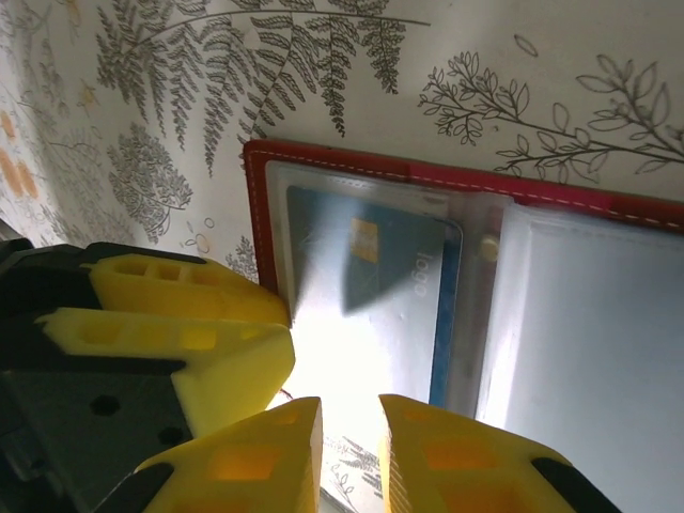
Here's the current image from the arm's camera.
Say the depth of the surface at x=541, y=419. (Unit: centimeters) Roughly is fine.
Around 10 centimeters
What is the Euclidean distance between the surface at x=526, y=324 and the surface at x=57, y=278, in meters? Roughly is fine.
Around 0.13 meters
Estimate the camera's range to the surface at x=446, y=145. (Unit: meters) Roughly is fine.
Around 0.10 meters
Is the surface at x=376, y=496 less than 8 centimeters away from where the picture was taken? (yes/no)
No
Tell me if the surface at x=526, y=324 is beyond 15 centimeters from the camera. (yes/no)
No
